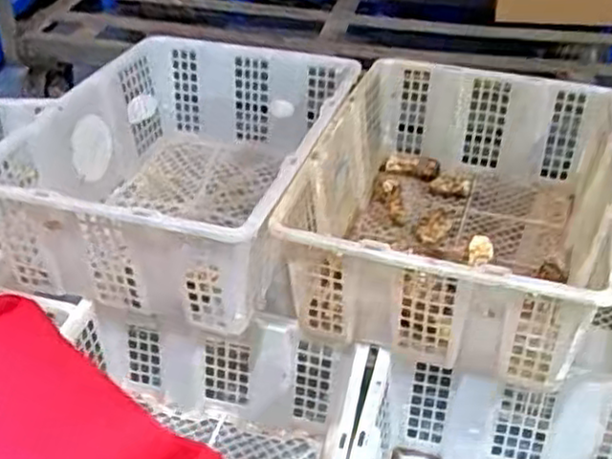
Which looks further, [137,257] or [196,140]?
[196,140]

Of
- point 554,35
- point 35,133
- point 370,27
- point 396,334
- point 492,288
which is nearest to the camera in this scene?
point 492,288

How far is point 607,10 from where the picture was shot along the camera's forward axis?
122.0 centimetres

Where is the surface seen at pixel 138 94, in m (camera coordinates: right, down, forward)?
(-0.263, -0.212, 1.153)

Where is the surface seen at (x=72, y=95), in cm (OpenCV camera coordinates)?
(-31.5, -18.1, 99.5)

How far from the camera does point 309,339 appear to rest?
2.821 ft

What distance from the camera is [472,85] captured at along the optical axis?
3.395 ft

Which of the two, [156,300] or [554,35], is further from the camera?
[554,35]

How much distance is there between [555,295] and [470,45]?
30.36 inches

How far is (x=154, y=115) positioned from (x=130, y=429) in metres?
0.999

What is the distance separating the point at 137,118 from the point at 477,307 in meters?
0.659

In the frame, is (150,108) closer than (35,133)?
No

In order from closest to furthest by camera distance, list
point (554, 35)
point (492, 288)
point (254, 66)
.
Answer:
point (492, 288), point (254, 66), point (554, 35)

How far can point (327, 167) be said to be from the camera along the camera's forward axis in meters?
0.866

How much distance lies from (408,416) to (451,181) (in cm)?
35.3

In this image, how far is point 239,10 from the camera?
167.8 centimetres

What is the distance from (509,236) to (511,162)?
13.4cm

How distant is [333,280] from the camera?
78.2cm

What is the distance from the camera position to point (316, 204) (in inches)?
33.76

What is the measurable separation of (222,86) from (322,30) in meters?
0.379

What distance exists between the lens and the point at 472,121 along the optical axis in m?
1.078

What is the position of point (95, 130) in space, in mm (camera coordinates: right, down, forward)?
(-308, -144, 1076)

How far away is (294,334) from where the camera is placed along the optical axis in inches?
34.03
